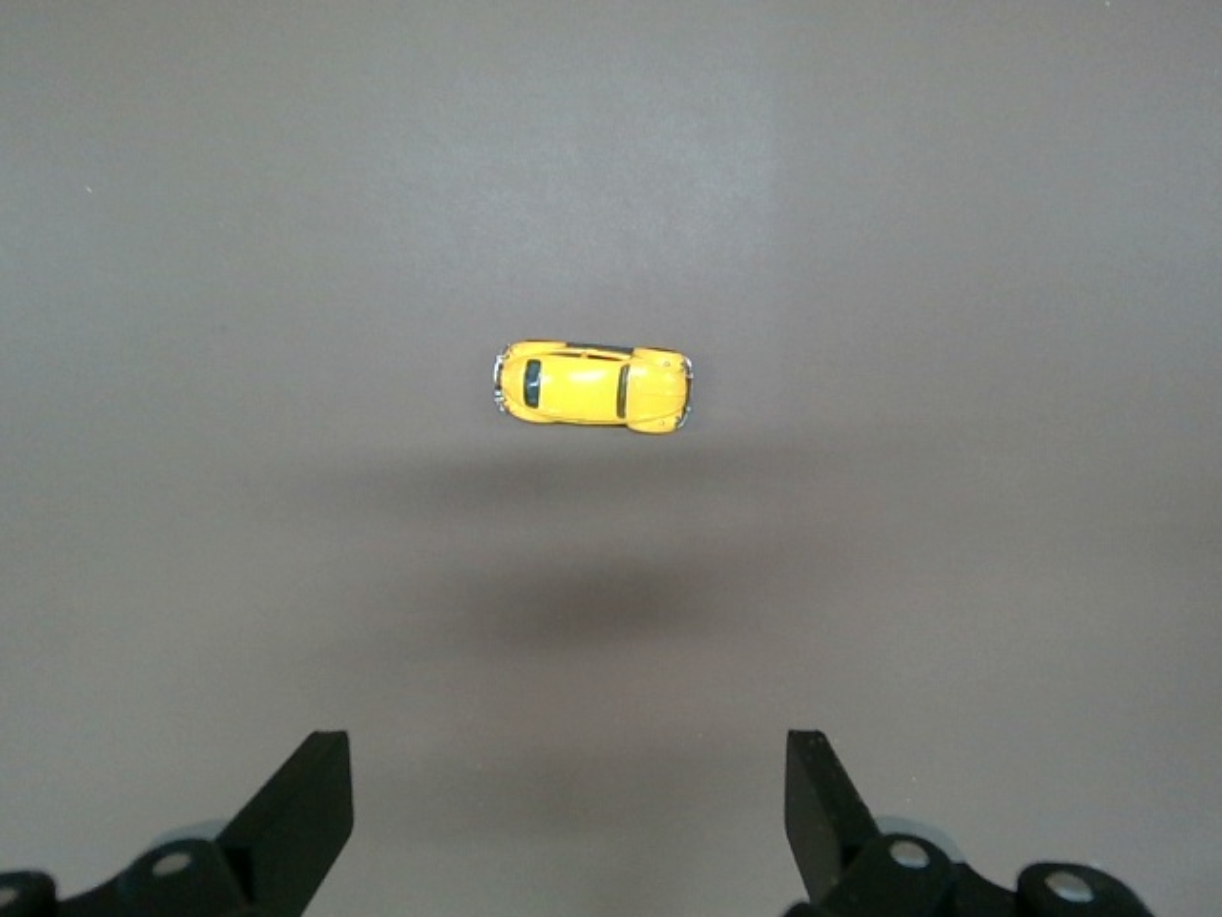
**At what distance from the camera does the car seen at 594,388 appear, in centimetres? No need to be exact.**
40 centimetres

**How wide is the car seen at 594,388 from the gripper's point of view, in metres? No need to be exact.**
0.04 metres

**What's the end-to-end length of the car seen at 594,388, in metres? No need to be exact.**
0.11 metres

